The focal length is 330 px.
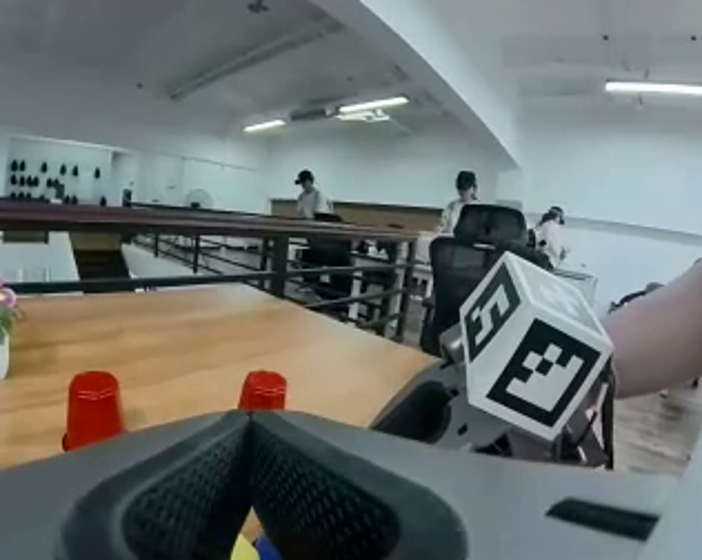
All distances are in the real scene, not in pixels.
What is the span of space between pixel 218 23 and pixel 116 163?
2765 mm

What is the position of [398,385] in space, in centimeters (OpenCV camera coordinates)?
(8.6, 18.2, 59.5)

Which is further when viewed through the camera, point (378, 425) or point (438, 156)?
point (438, 156)

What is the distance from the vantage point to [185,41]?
317.7 cm

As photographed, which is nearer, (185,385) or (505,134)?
(185,385)

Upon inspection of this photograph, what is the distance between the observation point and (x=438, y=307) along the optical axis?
167.5cm

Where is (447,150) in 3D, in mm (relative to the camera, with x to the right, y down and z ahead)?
(1557, -1961, 5119)

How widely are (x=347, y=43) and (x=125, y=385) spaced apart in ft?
14.080

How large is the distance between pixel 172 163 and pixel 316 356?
508.4 centimetres

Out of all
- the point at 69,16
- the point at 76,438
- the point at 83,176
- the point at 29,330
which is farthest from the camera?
the point at 83,176

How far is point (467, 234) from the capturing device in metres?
1.574

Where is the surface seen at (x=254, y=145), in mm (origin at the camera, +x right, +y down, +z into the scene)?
(-1480, -2179, 4986)

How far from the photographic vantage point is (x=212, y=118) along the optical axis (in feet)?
15.626

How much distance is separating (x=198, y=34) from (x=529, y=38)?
3.885 metres

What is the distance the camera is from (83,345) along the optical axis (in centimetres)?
44.0

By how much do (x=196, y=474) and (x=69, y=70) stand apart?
565.9 centimetres

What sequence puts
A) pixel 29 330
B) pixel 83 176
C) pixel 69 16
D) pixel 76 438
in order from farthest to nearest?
pixel 83 176, pixel 69 16, pixel 29 330, pixel 76 438

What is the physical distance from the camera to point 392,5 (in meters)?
1.611

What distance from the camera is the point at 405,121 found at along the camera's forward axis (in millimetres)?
5209

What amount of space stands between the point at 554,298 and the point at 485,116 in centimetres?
363.8

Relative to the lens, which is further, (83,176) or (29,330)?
(83,176)

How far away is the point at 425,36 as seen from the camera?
198.7 cm

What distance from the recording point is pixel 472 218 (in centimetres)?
158.0
